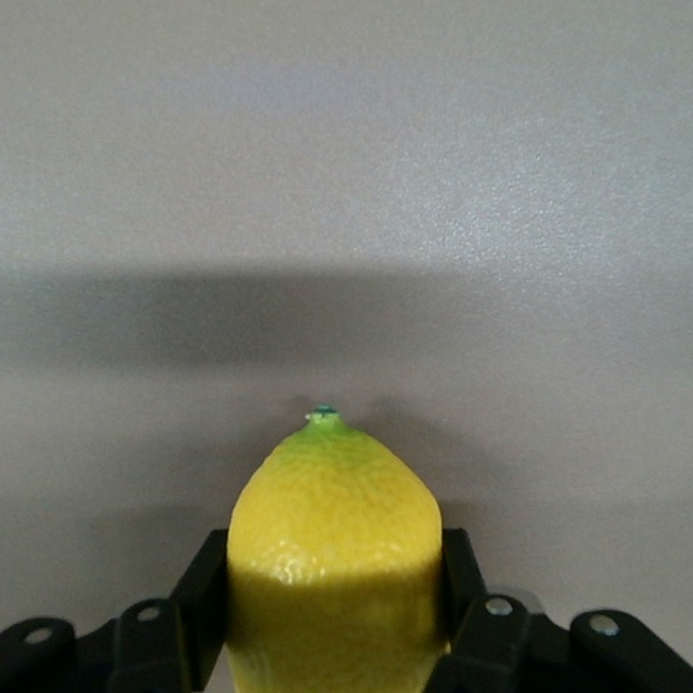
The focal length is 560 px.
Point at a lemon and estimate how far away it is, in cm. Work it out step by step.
Pixel: (335, 526)
Edge pixels: (228, 549), (441, 549)
Size in the image = 441 − 228 = 213 px
Physical size ≈ 5.2 cm
Distance = focal length × physical size / size in the image = 560 × 5.2 / 213 = 13.7 cm
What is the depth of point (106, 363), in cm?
17.3
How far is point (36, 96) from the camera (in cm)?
16.2
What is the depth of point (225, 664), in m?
0.185
